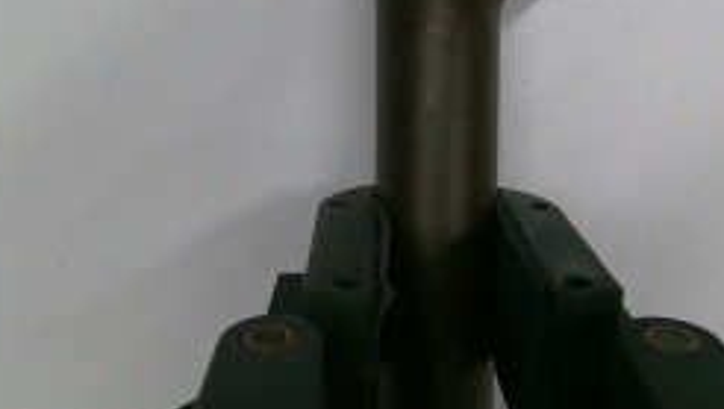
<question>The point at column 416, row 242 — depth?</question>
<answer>I'd estimate 8.6 centimeters.</answer>
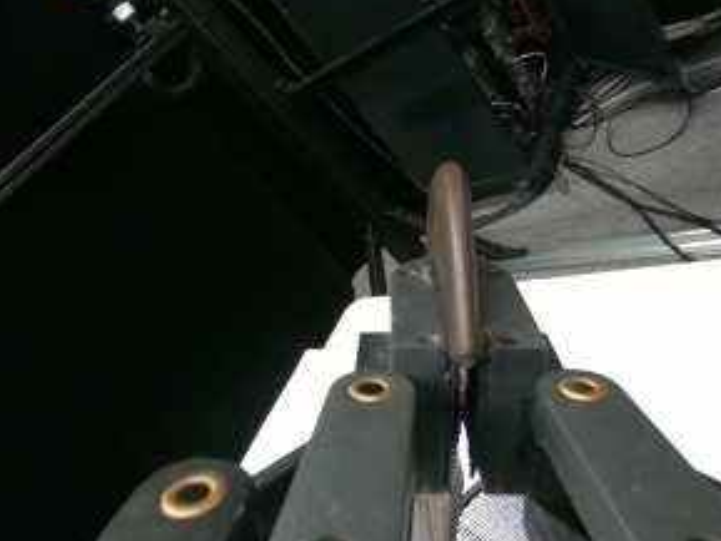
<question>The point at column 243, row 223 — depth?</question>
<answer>I'd estimate 149.3 centimeters.</answer>
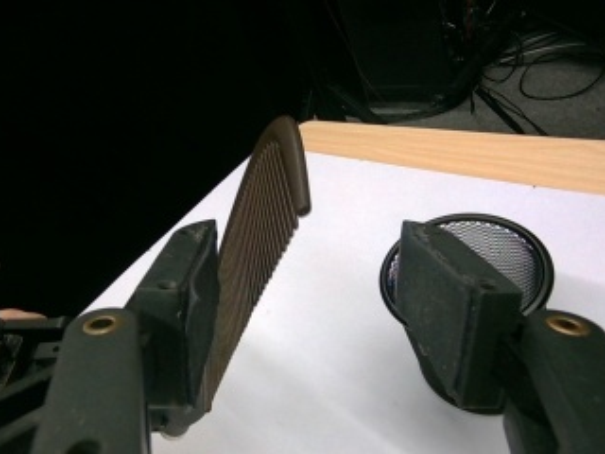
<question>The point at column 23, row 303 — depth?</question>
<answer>I'd estimate 107.0 centimeters.</answer>
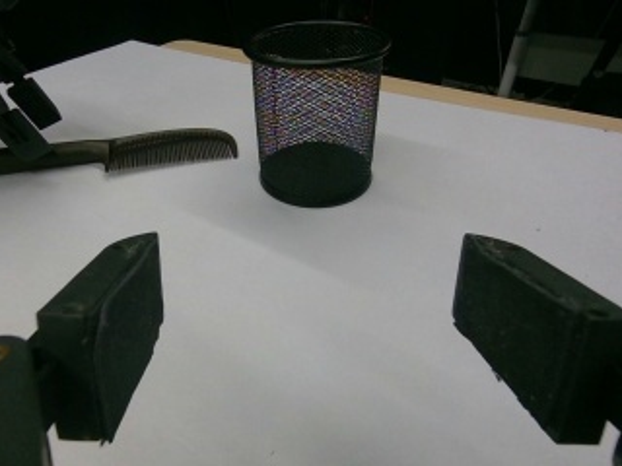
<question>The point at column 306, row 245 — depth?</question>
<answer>I'd estimate 26.4 centimeters.</answer>
